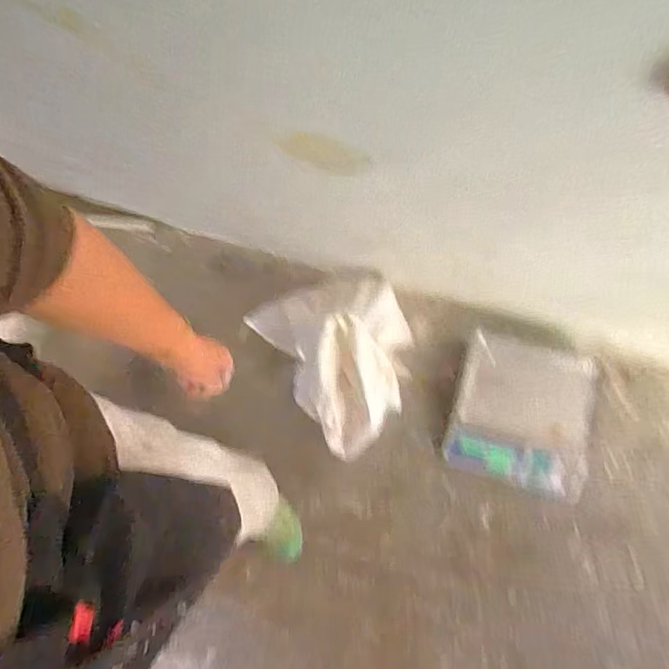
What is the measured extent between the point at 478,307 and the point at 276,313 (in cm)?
53.6

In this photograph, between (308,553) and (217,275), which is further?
(217,275)

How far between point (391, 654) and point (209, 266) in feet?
3.440

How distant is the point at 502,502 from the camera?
43.29 inches

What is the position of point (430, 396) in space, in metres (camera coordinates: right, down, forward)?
(0.253, 0.163, 1.218)

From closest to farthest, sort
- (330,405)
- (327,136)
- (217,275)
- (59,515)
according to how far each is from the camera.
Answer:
(59,515)
(327,136)
(330,405)
(217,275)

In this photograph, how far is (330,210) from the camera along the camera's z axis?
3.711 ft

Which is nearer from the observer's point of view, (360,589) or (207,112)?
(207,112)

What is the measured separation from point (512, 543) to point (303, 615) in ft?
1.738

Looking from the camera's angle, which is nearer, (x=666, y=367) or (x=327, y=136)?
(x=327, y=136)

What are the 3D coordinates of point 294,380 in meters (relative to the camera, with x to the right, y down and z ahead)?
(-0.107, 0.123, 1.233)

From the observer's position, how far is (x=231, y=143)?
981mm

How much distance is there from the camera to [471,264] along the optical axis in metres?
1.100

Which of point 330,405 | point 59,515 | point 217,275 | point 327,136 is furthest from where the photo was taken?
point 217,275

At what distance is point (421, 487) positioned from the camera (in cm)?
112.6

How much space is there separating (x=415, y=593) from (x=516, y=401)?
1.695ft

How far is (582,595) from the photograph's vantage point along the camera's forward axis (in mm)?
1024

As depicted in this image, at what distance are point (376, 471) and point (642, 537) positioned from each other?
0.624m

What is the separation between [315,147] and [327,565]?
37.76 inches

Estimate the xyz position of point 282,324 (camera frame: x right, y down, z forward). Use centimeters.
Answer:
(-14.4, -2.7, 127.0)

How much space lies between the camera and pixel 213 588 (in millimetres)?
1159

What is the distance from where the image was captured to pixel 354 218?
1.126m

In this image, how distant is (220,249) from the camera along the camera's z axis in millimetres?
1274
